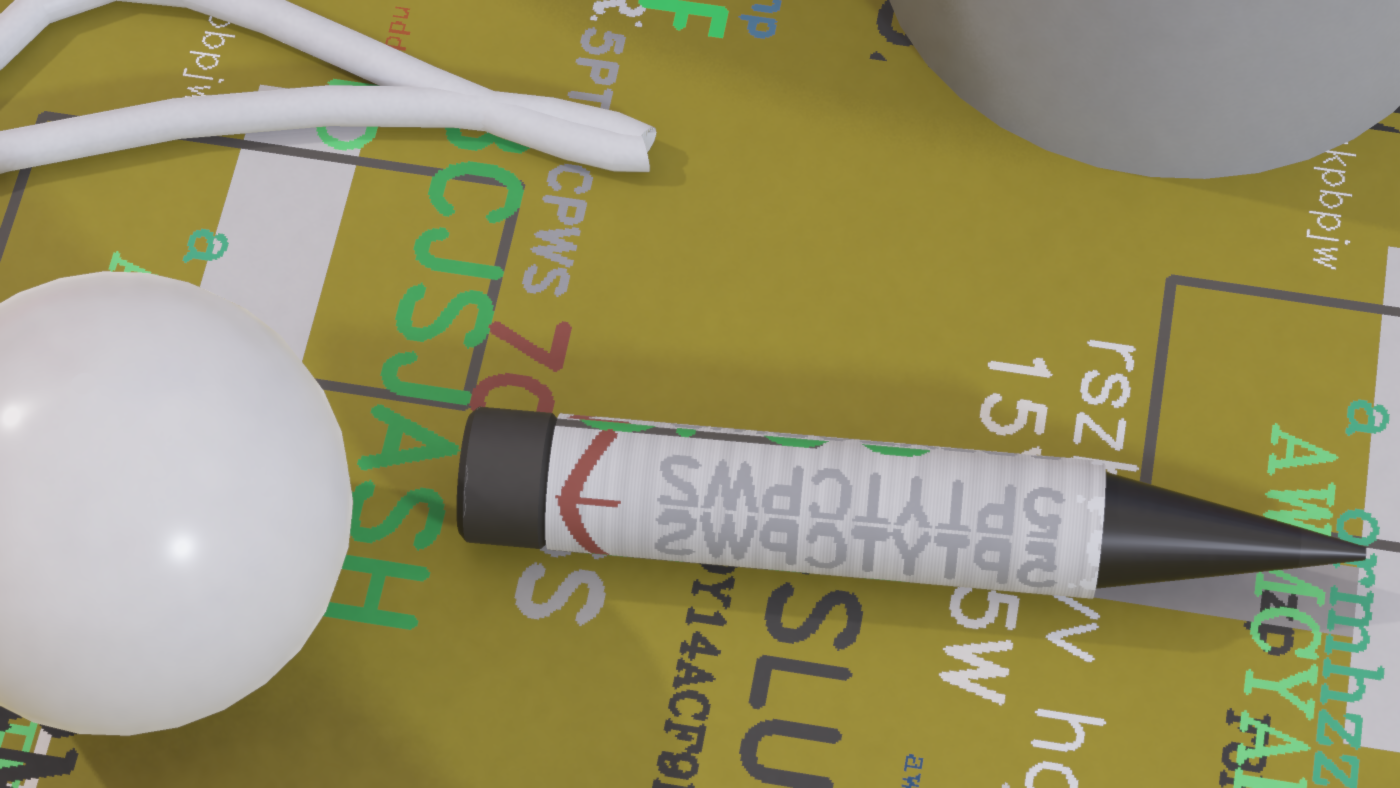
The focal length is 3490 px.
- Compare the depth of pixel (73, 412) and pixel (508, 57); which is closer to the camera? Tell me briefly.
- Pretty sure it's pixel (73, 412).
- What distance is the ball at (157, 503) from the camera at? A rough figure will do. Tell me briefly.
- It's roughly 402 millimetres from the lens.
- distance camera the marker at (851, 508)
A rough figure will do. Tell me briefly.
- The marker at (851, 508) sits about 441 millimetres away.
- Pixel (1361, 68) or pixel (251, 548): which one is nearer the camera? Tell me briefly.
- Pixel (251, 548) is in front.
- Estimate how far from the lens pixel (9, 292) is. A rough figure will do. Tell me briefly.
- It's roughly 478 millimetres from the lens.
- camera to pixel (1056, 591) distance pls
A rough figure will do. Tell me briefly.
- That's 445 millimetres.
